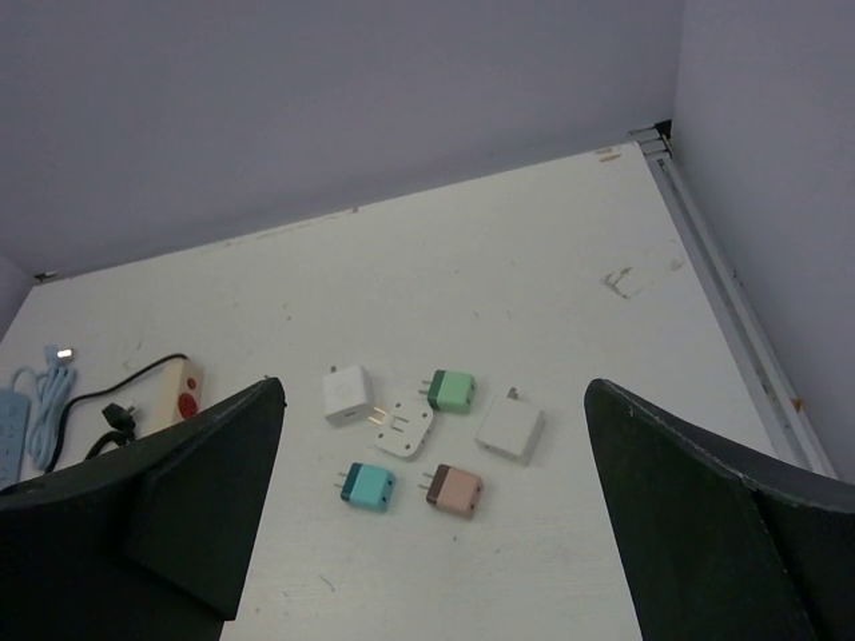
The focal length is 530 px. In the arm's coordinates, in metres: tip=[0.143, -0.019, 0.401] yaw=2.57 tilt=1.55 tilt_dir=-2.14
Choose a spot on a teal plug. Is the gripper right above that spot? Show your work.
Teal plug: at (369, 484)
Going straight down, the gripper lands at: (559, 625)
Gap right in the image: about -0.171 m
Gap up in the image: about 0.131 m
Image right, in the arm's axes = (cos(yaw), sin(yaw)) = (cos(2.57), sin(2.57)) = (-0.841, 0.541)
Image up, in the arm's axes = (-sin(yaw), cos(yaw)) = (-0.541, -0.841)
Move = gap right * image right + gap up * image up = -0.171 * (-0.841, 0.541) + 0.131 * (-0.541, -0.841) = (0.073, -0.203) m
New position = tip + move = (0.143, -0.019) + (0.073, -0.203) = (0.216, -0.222) m
Distance to move = sqrt(0.073^2 + (-0.203)^2) = 0.216 m
Lined up (within 0.02 m)? 0.216 >= 0.02, so no
